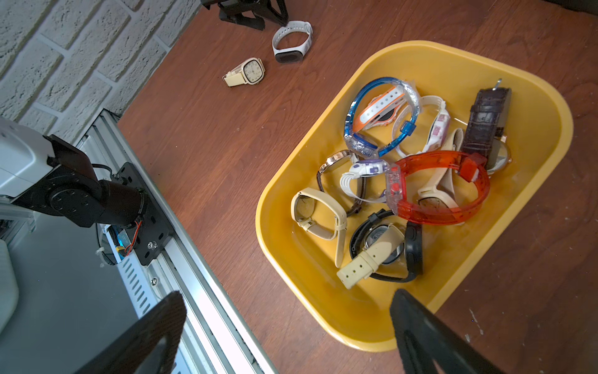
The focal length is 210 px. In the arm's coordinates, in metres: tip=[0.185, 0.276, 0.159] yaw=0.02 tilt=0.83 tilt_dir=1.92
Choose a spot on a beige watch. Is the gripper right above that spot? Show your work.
Beige watch: at (304, 200)
Where the gripper would land: (337, 277)
Offset right in the image ≈ -0.030 m
Offset up in the image ≈ 0.078 m
Image right, in the arm's axes = (cos(yaw), sin(yaw)) = (cos(0.02), sin(0.02)) = (1.000, 0.020)
Image up, in the arm's axes = (-sin(yaw), cos(yaw)) = (-0.020, 1.000)
Move = offset right × image right + offset up × image up = -0.030 × (1.000, 0.020) + 0.078 × (-0.020, 1.000) = (-0.032, 0.077) m
Target = tip + move = (0.185, 0.276) + (-0.032, 0.077) = (0.153, 0.353) m
Distance to move = √((-0.032)² + 0.077²) = 0.083 m
Lined up (within 0.02 m)? 0.083 ≥ 0.02, so no
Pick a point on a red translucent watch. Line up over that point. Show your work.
Red translucent watch: at (468, 164)
Where the gripper would land: (337, 277)
Offset right in the image ≈ 0.122 m
Offset up in the image ≈ 0.090 m
Image right, in the arm's axes = (cos(yaw), sin(yaw)) = (cos(0.02), sin(0.02)) = (1.000, 0.020)
Image up, in the arm's axes = (-sin(yaw), cos(yaw)) = (-0.020, 1.000)
Move = offset right × image right + offset up × image up = 0.122 × (1.000, 0.020) + 0.090 × (-0.020, 1.000) = (0.120, 0.092) m
Target = tip + move = (0.185, 0.276) + (0.120, 0.092) = (0.305, 0.368) m
Distance to move = √(0.120² + 0.092²) = 0.151 m
Lined up before the move (within 0.02 m)? 0.151 ≥ 0.02, so no
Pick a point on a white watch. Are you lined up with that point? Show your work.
White watch: at (291, 55)
Where the gripper would land: (337, 277)
Offset right in the image ≈ -0.051 m
Offset up in the image ≈ 0.301 m
Image right, in the arm's axes = (cos(yaw), sin(yaw)) = (cos(0.02), sin(0.02)) = (1.000, 0.020)
Image up, in the arm's axes = (-sin(yaw), cos(yaw)) = (-0.020, 1.000)
Move = offset right × image right + offset up × image up = -0.051 × (1.000, 0.020) + 0.301 × (-0.020, 1.000) = (-0.057, 0.300) m
Target = tip + move = (0.185, 0.276) + (-0.057, 0.300) = (0.128, 0.576) m
Distance to move = √((-0.057)² + 0.300²) = 0.305 m
Lined up (within 0.02 m)? 0.305 ≥ 0.02, so no
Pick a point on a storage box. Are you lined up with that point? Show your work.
Storage box: at (449, 73)
Where the gripper would land: (337, 277)
Offset right in the image ≈ 0.119 m
Offset up in the image ≈ 0.168 m
Image right, in the arm's axes = (cos(yaw), sin(yaw)) = (cos(0.02), sin(0.02)) = (1.000, 0.020)
Image up, in the arm's axes = (-sin(yaw), cos(yaw)) = (-0.020, 1.000)
Move = offset right × image right + offset up × image up = 0.119 × (1.000, 0.020) + 0.168 × (-0.020, 1.000) = (0.116, 0.170) m
Target = tip + move = (0.185, 0.276) + (0.116, 0.170) = (0.301, 0.446) m
Distance to move = √(0.116² + 0.170²) = 0.206 m
Lined up (within 0.02 m)? 0.206 ≥ 0.02, so no
